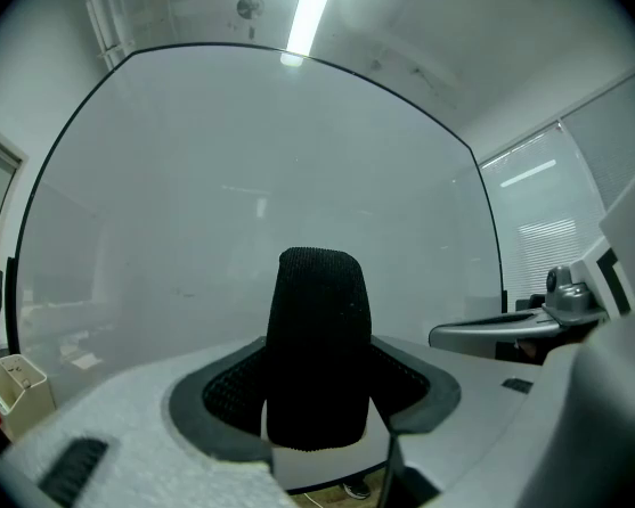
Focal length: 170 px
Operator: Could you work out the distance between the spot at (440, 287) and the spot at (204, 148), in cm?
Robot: About 42.5 centimeters
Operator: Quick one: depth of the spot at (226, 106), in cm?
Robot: About 19.4 centimeters
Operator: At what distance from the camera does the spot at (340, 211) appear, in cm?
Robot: About 22.3 centimeters
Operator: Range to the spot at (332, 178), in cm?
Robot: About 22.9 centimeters
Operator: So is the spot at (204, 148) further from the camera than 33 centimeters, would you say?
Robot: Nope
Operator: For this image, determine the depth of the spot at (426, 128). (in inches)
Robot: About 14.8 inches
